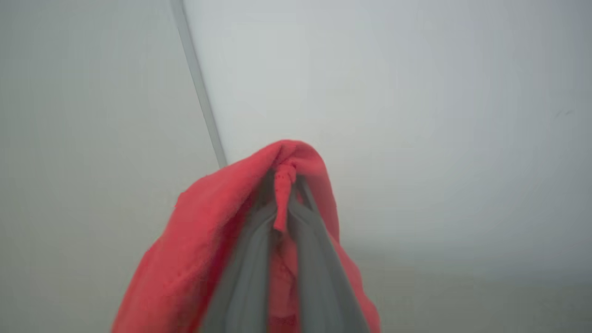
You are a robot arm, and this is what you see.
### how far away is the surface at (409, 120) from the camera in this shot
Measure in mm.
437 mm

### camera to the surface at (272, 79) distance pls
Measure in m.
0.498 m

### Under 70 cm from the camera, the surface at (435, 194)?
yes

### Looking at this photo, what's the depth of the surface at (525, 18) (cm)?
32.2 cm

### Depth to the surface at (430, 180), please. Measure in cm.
46.7 cm

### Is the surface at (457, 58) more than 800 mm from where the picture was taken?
no

